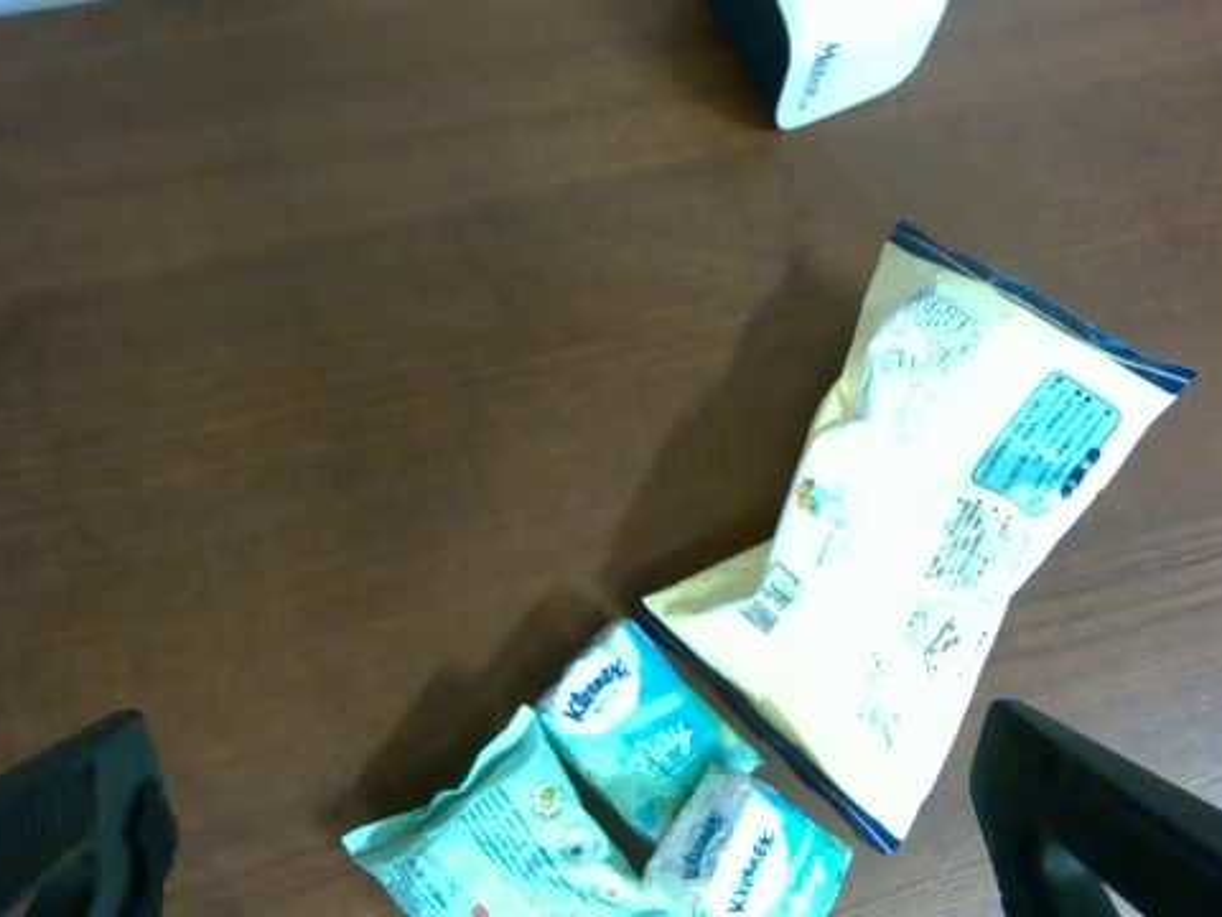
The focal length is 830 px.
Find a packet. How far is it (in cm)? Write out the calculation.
Location: (635, 729)
Opposite edges: (573, 663), (692, 788)
Size in pixels = sqrt((692 - 573)^2 + (788 - 663)^2) = 173 px
True size: about 6.2 cm
Depth = focal length * true size / size in pixels = 830 * 6.2 / 173 = 29.7 cm
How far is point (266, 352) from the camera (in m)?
0.363
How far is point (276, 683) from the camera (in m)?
0.327
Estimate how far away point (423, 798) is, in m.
0.321
